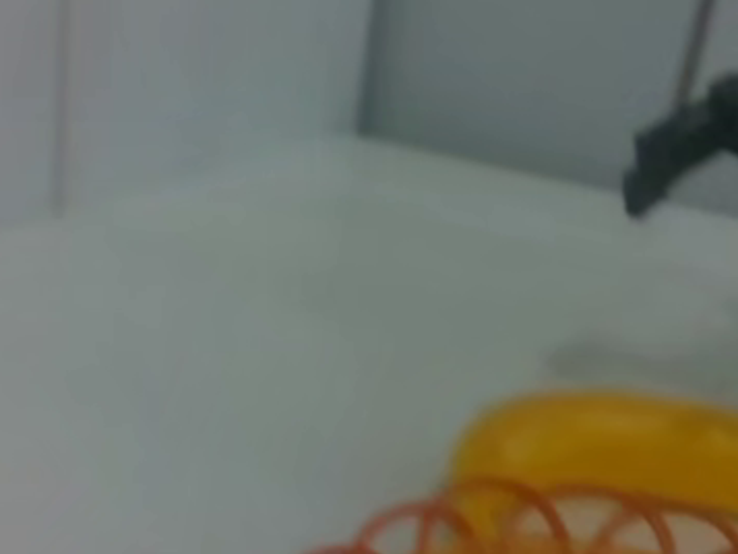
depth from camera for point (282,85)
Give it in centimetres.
95.1cm or so.
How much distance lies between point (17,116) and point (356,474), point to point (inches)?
~12.8in
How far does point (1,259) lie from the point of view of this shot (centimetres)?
Point (1,259) sits about 70.1cm away.
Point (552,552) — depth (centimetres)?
Maybe 39.1cm.
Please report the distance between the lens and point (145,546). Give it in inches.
Around 17.4in.
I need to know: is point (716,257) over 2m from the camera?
Nope
